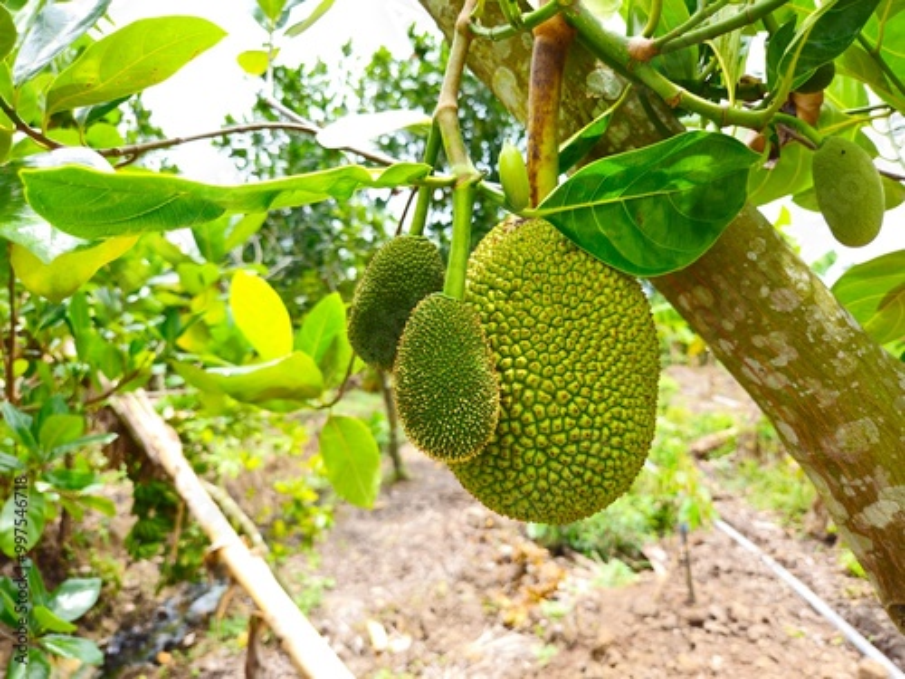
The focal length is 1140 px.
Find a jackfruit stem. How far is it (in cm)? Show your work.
Pixel: (460, 239)
Opposite edges: (453, 297), (466, 181)
Size in pixels = sqrt((466 - 453)**2 + (297 - 181)**2) = 117 px
Physical size ~ 7.1 cm
Distance = focal length * physical size / size in pixels = 1140 * 7.1 / 117 = 69.2 cm
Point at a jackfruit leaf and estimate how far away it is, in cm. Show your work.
Pixel: (183, 196)
Opposite edges: (31, 203), (429, 167)
Size in pixels = sqrt((429 - 31)**2 + (203 - 167)**2) = 400 px
Physical size ~ 19.4 cm
Distance = focal length * physical size / size in pixels = 1140 * 19.4 / 400 = 55.3 cm
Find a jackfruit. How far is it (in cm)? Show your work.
Pixel: (562, 375)
Opposite edges: (547, 223), (569, 520)
Size in pixels = sqrt((569 - 547)**2 + (520 - 223)**2) = 298 px
Physical size ~ 18.7 cm
Distance = focal length * physical size / size in pixels = 1140 * 18.7 / 298 = 71.5 cm
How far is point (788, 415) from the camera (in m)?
0.70
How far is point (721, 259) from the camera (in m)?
0.69
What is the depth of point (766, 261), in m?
0.69
